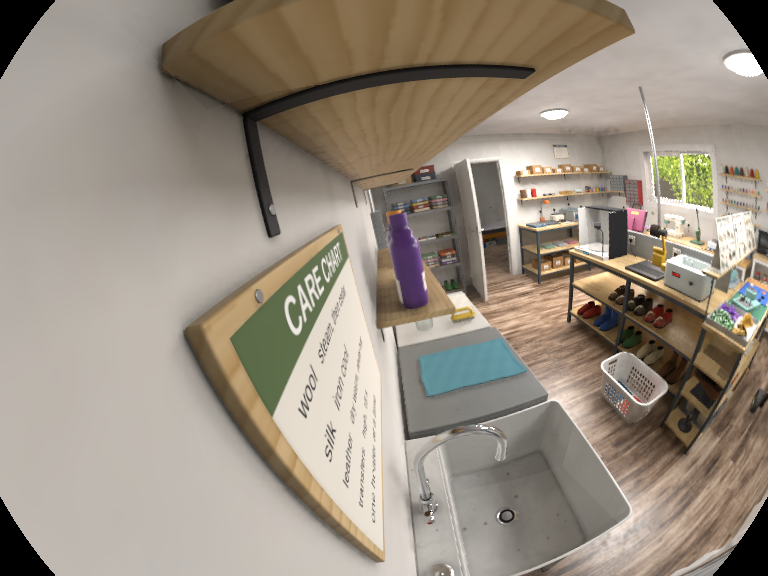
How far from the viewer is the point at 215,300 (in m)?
0.106

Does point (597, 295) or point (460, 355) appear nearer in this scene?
point (460, 355)

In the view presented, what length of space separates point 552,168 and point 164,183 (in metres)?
5.122

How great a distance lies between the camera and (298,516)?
4.32 inches

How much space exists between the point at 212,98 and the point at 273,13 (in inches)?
3.00

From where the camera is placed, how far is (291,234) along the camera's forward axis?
0.741 ft

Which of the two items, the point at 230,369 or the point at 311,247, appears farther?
the point at 311,247

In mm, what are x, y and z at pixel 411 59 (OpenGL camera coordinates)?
(18, 150, -126)

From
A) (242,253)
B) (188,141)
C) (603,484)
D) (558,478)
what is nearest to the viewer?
(188,141)

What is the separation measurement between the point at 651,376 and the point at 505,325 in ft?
5.992

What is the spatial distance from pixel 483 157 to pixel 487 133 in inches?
16.13

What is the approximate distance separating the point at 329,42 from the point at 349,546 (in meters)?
0.359

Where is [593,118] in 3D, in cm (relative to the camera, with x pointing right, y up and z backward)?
(280.2, 226.7, -219.7)

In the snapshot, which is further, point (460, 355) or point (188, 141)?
point (460, 355)

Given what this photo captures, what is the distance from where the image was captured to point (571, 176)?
3667 millimetres

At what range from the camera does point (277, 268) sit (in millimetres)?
158

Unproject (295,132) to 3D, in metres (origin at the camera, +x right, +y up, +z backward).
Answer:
(-0.091, 0.160, -0.228)

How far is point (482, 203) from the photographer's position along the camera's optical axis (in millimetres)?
7099

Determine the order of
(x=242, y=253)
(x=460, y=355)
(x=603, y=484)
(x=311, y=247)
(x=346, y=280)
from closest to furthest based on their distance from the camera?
1. (x=242, y=253)
2. (x=311, y=247)
3. (x=346, y=280)
4. (x=603, y=484)
5. (x=460, y=355)

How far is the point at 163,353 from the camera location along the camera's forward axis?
6.7 cm

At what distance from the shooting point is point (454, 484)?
852mm

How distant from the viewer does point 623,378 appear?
1463 mm

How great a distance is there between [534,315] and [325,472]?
3359mm
